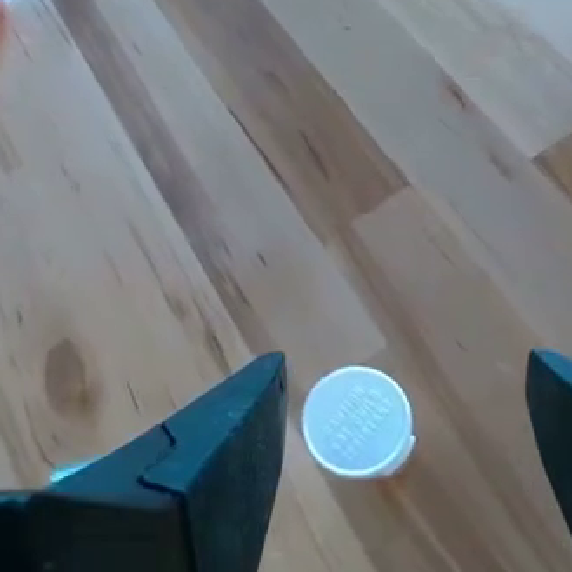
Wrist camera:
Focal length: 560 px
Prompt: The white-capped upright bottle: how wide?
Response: Approximately 2.7 centimetres.

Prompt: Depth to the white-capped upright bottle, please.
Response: It's roughly 13.4 centimetres from the lens.

